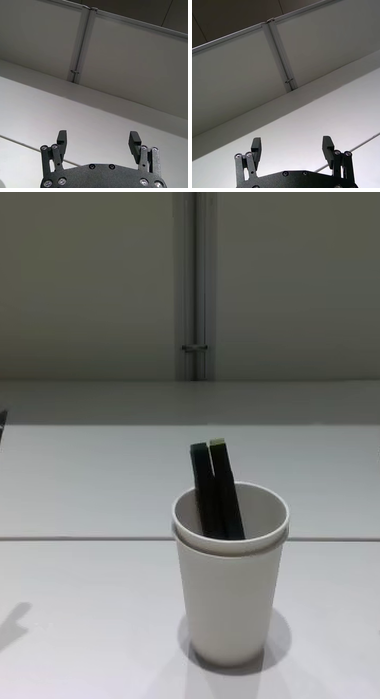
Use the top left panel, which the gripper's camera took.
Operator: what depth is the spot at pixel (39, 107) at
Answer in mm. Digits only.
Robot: 539
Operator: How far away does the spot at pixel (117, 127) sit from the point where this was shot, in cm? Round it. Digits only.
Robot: 57
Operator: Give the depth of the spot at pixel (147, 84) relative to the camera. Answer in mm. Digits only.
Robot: 798
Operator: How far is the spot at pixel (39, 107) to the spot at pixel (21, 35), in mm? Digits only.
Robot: 472
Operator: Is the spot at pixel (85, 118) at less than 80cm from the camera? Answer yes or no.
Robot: yes
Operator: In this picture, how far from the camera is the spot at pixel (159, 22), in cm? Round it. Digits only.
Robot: 213
